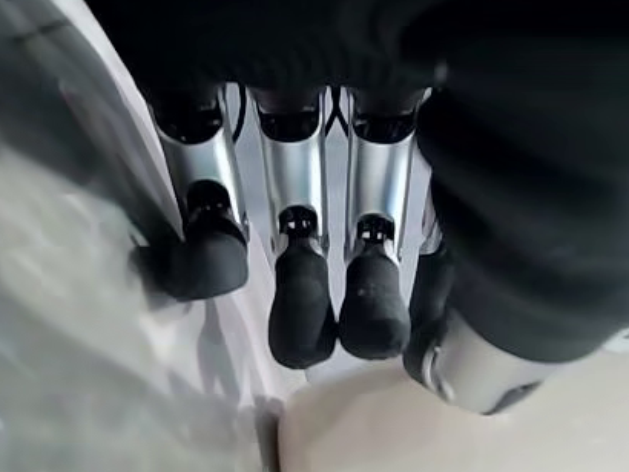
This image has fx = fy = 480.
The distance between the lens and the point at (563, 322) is 7 centimetres.
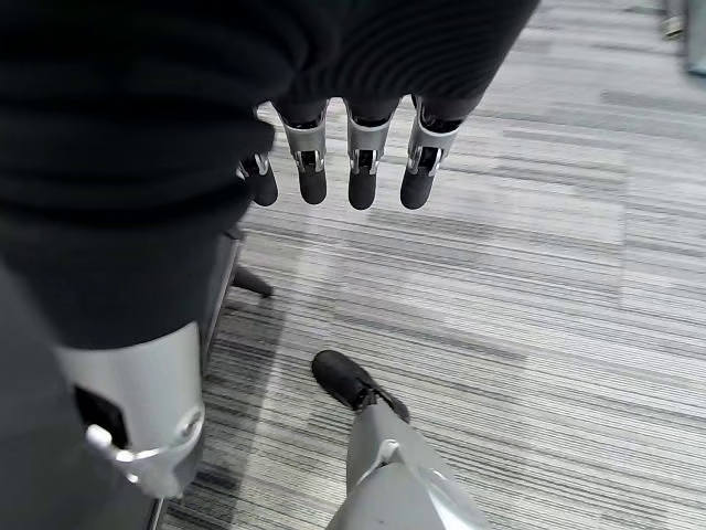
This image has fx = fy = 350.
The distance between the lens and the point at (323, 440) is 57 centimetres.
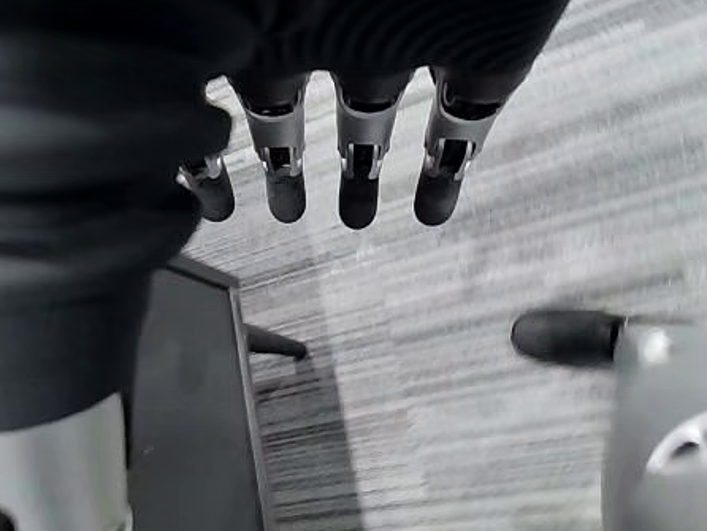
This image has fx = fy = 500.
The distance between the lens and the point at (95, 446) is 7 centimetres.
